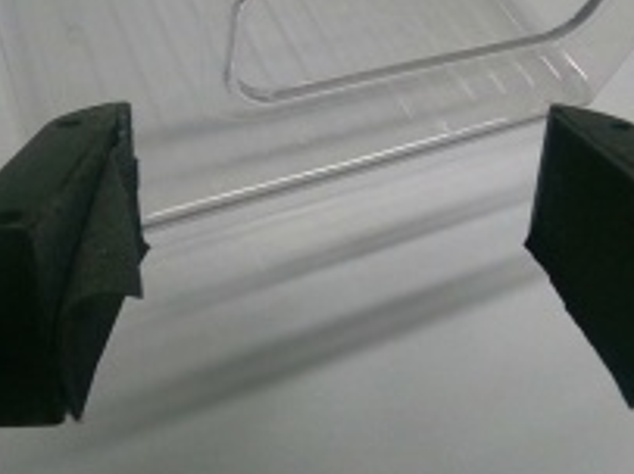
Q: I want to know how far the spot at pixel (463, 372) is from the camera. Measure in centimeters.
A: Roughly 14.9 cm
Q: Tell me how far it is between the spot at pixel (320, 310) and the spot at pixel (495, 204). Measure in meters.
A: Roughly 0.057 m
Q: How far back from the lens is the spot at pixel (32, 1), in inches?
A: Roughly 3.4 in
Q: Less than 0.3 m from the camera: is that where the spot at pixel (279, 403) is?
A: Yes
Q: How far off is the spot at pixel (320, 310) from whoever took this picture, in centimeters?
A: Roughly 15.0 cm
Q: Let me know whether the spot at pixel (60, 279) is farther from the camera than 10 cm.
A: No
